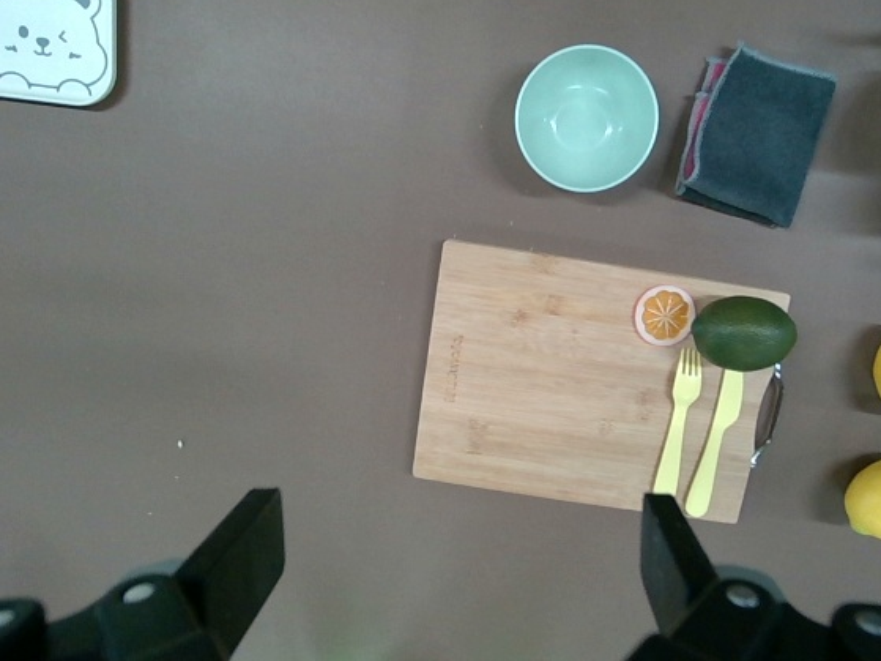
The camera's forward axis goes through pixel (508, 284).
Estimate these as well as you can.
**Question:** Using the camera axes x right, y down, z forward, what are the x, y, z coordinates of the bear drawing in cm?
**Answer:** (-42.0, -21.9, 55.5)

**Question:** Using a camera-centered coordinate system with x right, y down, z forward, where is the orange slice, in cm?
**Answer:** (14.6, 2.6, 56.9)

